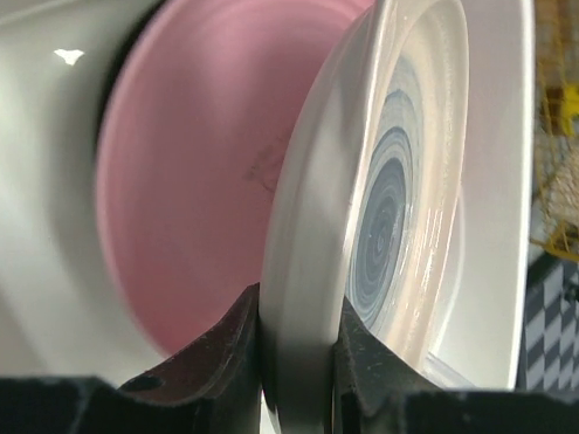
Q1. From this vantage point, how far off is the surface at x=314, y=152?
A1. Depth: 10.1 centimetres.

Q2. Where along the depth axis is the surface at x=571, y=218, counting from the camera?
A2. Approximately 34.2 centimetres.

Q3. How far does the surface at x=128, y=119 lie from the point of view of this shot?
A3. The depth is 16.5 centimetres.

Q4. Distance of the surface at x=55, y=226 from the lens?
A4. Its depth is about 19.3 centimetres.

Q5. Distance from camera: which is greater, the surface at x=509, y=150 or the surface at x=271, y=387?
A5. The surface at x=509, y=150 is further away.

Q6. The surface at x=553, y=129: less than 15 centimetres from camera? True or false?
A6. false

